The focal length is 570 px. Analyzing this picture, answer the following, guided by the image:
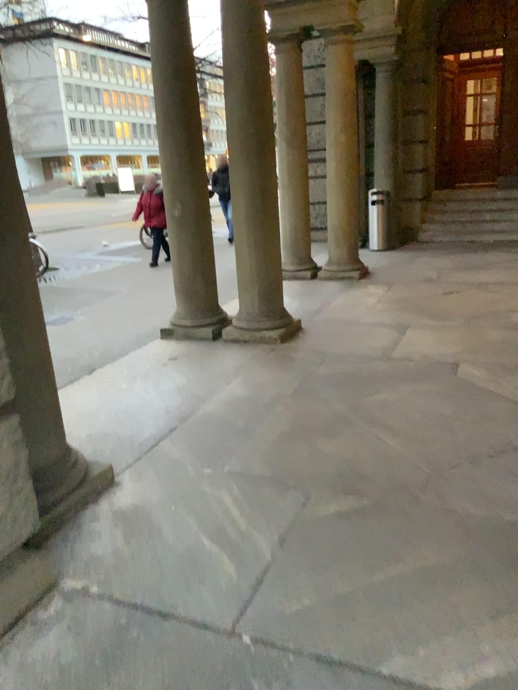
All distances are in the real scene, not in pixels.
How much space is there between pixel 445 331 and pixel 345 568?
3166 mm

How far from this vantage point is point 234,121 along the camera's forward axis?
15.6 ft

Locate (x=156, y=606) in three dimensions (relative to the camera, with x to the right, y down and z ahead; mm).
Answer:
(-359, 953, 2027)

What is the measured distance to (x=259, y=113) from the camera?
185 inches

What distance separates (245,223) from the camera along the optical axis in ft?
16.1

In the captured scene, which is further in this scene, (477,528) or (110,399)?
(110,399)

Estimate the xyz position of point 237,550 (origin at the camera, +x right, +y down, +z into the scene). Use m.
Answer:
(-0.08, 0.85, 2.29)

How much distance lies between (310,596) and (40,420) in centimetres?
141

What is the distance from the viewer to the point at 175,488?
2785 millimetres

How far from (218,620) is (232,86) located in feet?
13.4

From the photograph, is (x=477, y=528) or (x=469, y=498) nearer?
(x=477, y=528)

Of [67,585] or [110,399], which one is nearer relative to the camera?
[67,585]

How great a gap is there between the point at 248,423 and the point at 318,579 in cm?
146

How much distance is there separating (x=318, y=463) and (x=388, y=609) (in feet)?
3.40

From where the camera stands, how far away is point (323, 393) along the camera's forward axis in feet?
12.6

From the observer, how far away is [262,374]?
429cm

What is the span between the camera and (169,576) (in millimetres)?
2164

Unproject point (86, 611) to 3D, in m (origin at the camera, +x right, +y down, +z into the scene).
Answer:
(-0.61, 0.97, 2.03)

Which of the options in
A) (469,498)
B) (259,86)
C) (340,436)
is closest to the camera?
(469,498)

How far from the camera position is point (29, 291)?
2463 millimetres

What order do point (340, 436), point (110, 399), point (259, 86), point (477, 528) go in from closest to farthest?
1. point (477, 528)
2. point (340, 436)
3. point (110, 399)
4. point (259, 86)

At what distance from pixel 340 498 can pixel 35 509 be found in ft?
4.26

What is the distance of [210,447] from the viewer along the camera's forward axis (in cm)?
319
